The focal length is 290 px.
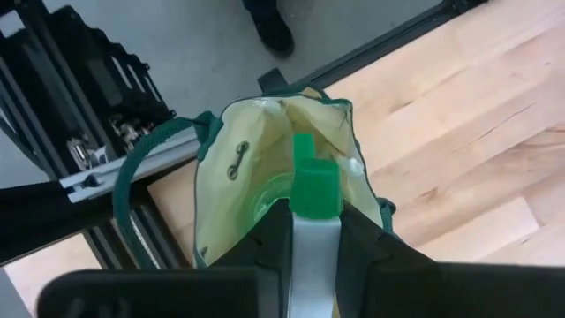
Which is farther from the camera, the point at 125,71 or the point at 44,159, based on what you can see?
the point at 125,71

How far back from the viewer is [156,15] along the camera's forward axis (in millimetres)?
1101

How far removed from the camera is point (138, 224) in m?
0.297

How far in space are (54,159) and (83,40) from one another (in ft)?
0.447

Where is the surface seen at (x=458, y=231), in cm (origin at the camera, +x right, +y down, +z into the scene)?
(19.4, 7.7, 30.8)

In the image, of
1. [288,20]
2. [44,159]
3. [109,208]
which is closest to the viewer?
[109,208]

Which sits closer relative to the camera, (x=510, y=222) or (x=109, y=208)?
(x=109, y=208)

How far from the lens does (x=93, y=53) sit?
0.320 m

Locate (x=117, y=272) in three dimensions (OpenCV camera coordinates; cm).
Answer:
(-2.0, 1.4, 3.5)

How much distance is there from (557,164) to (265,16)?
98.0cm

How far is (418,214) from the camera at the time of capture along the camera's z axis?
0.308 m

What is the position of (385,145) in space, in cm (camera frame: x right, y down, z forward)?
(11.3, -1.7, 30.6)

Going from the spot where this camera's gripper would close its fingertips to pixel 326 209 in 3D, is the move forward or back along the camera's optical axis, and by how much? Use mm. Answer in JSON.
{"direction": "back", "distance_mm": 25}

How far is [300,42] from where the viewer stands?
3.605 feet

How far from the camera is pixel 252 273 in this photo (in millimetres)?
35

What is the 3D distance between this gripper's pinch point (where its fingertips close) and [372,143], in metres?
0.219

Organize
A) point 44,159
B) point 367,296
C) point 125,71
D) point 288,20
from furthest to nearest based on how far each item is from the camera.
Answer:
point 288,20 → point 125,71 → point 44,159 → point 367,296

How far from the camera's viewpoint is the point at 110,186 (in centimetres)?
22.6

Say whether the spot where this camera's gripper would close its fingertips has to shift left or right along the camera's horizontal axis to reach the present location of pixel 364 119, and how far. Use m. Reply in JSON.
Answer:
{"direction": "right", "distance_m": 0.079}

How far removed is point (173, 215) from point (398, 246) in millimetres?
289

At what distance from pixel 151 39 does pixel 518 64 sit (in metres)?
1.164

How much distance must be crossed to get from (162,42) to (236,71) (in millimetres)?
308

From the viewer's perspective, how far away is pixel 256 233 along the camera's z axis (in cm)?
7.4

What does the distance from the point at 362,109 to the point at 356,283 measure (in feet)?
0.850

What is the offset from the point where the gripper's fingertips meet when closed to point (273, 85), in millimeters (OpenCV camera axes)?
(-18, -95, 180)

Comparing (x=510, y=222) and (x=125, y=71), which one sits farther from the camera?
(x=125, y=71)

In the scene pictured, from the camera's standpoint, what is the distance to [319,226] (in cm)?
8.3
